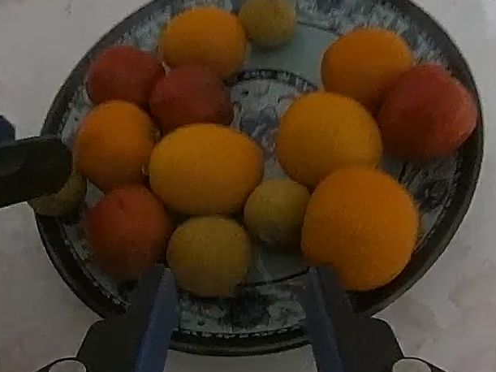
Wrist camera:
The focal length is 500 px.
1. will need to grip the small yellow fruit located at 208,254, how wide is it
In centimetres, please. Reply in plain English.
2.7 centimeters, roughly.
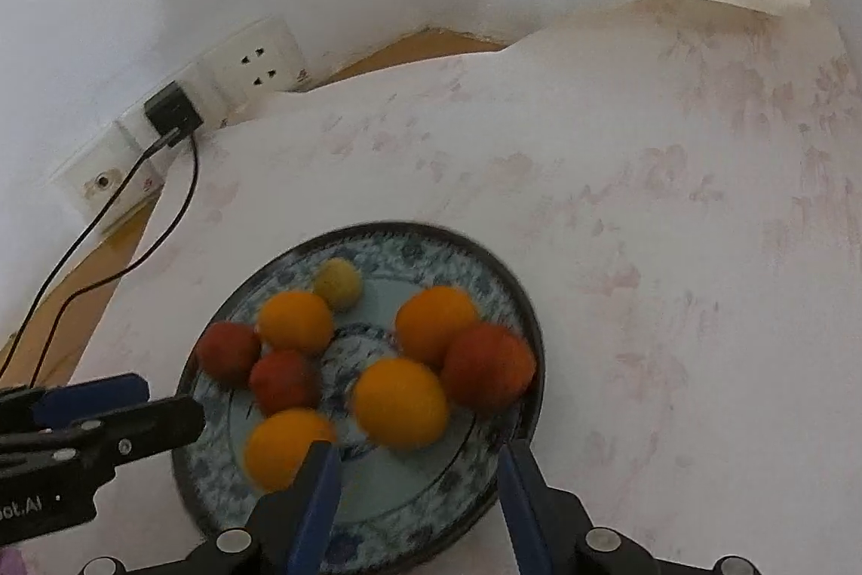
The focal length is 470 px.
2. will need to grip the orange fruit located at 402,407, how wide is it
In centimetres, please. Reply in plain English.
3.6 centimeters, roughly.
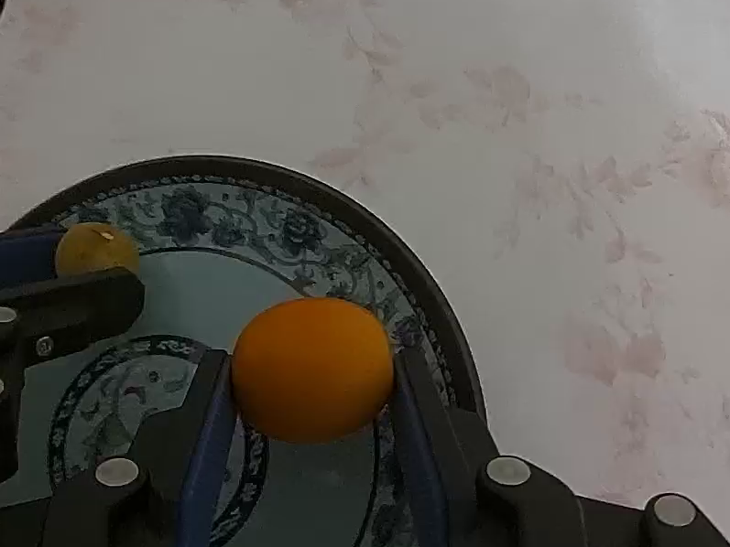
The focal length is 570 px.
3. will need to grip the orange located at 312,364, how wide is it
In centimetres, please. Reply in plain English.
3.3 centimeters, roughly.
